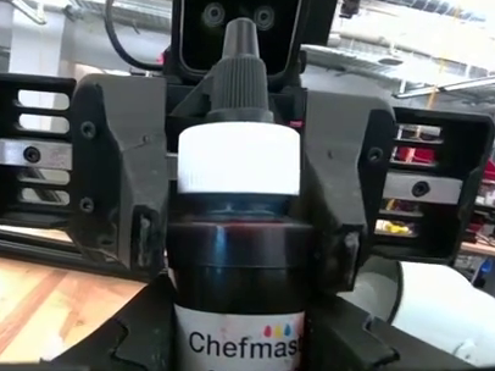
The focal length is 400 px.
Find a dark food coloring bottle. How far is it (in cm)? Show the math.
Location: (240, 249)
Opposite edges: (170, 225), (310, 225)
Apparent size = 310 - 170 = 140 px
True size ~ 2.9 cm
Depth = focal length * true size / apparent size = 400 * 2.9 / 140 = 8.3 cm
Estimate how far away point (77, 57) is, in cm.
459.8
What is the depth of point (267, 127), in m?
0.083
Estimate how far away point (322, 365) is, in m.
0.075
